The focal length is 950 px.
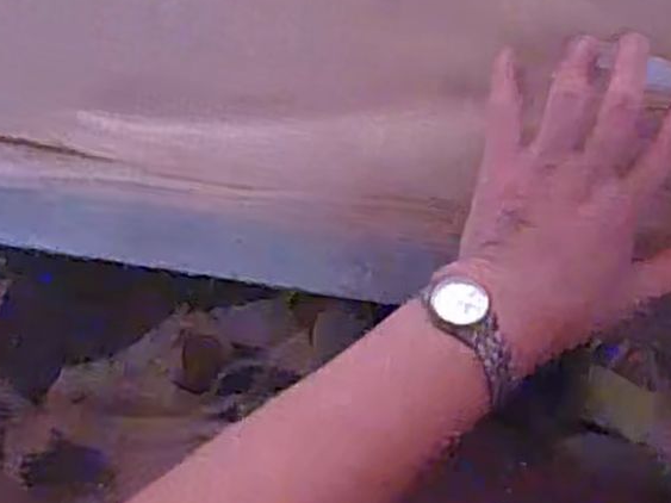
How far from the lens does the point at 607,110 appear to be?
0.449m

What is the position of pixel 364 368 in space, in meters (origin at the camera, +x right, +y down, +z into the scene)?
(0.013, 0.050, 0.415)

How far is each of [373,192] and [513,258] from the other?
0.365ft

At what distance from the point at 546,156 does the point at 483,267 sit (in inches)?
2.44

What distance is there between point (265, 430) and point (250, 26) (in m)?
0.240

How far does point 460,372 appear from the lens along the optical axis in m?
0.417

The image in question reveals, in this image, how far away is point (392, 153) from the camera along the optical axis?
0.537m

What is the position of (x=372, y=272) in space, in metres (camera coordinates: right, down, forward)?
(0.022, 0.012, 0.547)

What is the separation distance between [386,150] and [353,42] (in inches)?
2.52

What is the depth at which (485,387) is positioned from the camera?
0.423 meters

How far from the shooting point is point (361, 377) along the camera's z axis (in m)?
0.412

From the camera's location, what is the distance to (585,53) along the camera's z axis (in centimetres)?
46.9

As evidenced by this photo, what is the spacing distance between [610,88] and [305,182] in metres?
0.185

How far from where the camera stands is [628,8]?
0.467 m

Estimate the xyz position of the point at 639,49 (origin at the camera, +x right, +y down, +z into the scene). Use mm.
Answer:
(151, -100, 458)

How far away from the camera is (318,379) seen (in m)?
0.419

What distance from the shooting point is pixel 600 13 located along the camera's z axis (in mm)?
472
